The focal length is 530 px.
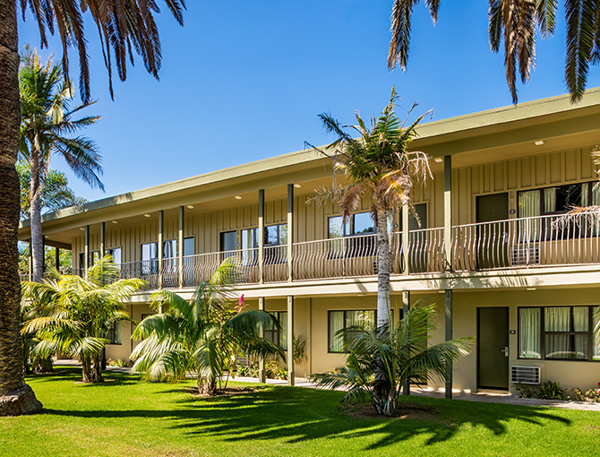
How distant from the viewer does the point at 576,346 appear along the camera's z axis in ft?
37.9

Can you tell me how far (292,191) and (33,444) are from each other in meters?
8.86

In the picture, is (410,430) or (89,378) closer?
(410,430)

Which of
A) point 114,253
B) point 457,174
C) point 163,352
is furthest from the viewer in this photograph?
point 114,253

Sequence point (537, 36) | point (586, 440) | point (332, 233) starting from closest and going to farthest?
point (586, 440)
point (537, 36)
point (332, 233)

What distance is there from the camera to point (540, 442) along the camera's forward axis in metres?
7.00

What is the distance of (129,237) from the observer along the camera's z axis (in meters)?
22.5

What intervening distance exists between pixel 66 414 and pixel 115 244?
49.8 feet

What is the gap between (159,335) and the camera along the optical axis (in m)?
11.1

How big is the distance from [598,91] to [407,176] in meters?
3.79

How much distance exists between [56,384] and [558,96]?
13.1 metres

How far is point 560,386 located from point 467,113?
6.26 m

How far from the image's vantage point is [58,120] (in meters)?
18.2

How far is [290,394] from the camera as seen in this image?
11.4m

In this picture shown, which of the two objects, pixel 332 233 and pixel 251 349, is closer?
pixel 251 349

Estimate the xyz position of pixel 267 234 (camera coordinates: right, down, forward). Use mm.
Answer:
(-1100, 196, 17734)

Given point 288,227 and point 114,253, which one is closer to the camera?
point 288,227

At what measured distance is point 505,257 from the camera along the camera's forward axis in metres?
12.3

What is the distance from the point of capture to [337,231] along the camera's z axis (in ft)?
51.3

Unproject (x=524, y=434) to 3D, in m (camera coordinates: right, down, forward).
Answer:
(3.14, 2.87, 7.37)

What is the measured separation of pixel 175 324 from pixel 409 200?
572 cm

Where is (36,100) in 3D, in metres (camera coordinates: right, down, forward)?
(-9.08, -4.39, 18.16)

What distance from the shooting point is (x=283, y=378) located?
15352 millimetres
